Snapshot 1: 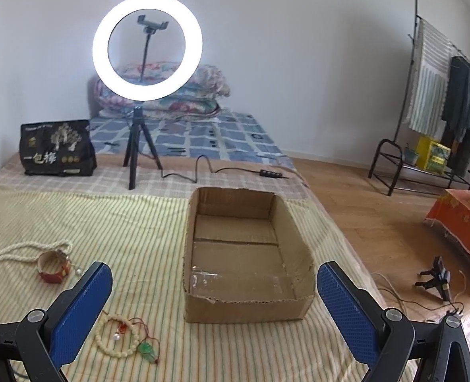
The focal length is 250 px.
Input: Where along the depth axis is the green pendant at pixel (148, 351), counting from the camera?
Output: 227 mm.
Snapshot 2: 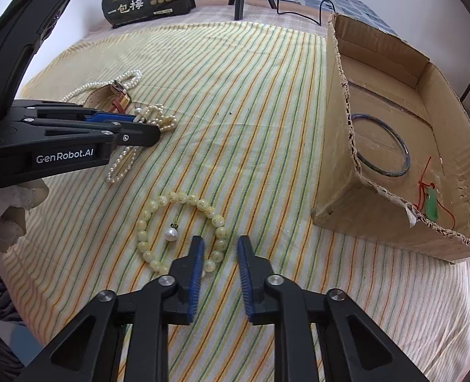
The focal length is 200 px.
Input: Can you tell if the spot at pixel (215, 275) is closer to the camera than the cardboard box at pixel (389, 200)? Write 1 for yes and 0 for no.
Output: 0
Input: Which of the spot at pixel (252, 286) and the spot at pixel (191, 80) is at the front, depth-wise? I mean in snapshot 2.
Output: The spot at pixel (252, 286).
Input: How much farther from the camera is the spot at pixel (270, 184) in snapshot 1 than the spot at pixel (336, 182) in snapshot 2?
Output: 586 mm.
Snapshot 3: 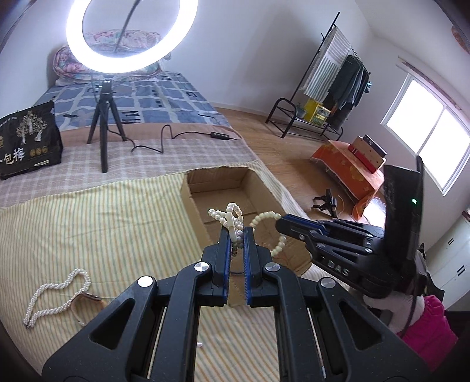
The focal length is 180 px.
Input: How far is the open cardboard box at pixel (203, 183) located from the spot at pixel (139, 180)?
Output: 140 mm.
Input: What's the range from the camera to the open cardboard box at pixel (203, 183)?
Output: 380 mm.
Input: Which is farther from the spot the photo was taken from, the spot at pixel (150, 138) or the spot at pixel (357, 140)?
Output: The spot at pixel (357, 140).
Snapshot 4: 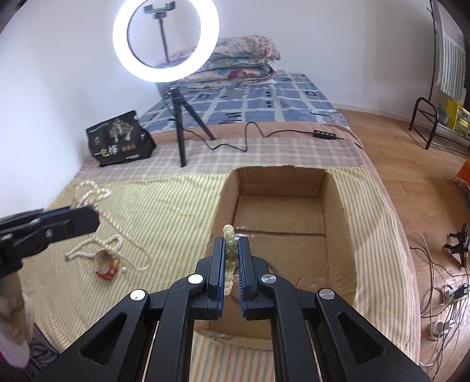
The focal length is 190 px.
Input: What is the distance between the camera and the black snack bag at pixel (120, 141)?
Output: 486 mm.
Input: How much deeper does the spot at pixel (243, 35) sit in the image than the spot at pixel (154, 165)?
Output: 646 mm.
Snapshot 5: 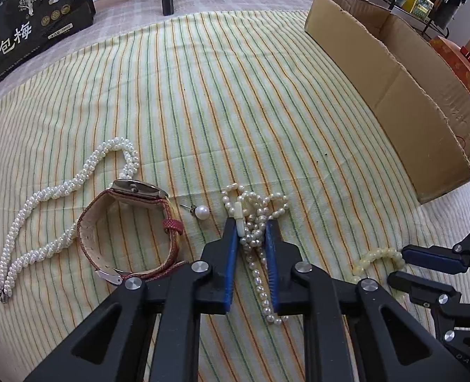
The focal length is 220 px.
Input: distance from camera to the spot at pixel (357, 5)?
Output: 175 mm.
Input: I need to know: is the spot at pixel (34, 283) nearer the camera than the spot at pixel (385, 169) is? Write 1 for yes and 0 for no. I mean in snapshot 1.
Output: 1
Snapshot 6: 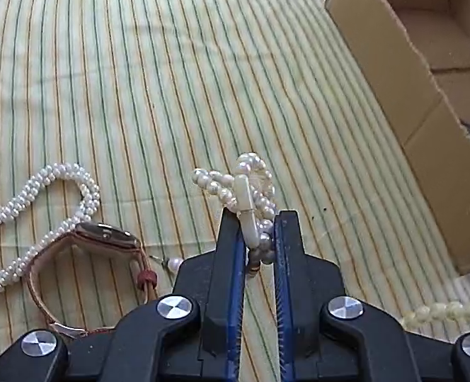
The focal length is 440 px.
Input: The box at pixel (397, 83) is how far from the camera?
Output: 277 mm.
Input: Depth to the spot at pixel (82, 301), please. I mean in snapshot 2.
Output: 102 mm.
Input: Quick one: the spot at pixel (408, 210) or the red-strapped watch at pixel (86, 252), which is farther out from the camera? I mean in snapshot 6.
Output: The spot at pixel (408, 210).
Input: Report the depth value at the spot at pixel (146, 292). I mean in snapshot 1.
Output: 304 mm.
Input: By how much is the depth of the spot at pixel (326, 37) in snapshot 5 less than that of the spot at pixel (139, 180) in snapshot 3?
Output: 170 mm.
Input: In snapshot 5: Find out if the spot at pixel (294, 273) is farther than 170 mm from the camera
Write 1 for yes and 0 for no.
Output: 0
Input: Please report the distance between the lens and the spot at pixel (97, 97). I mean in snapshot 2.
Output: 173 mm.
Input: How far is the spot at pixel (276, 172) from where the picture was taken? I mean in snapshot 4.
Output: 310 mm.
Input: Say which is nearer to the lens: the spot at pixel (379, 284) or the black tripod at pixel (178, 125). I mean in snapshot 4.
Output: The spot at pixel (379, 284).
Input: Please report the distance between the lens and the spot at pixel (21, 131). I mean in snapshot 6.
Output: 225 mm.
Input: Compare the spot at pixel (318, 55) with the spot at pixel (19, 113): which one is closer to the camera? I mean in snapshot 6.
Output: The spot at pixel (19, 113).
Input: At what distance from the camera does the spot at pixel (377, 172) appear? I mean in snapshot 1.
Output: 1981 mm.
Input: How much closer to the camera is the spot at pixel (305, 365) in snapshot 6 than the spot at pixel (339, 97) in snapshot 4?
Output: 1268 mm.
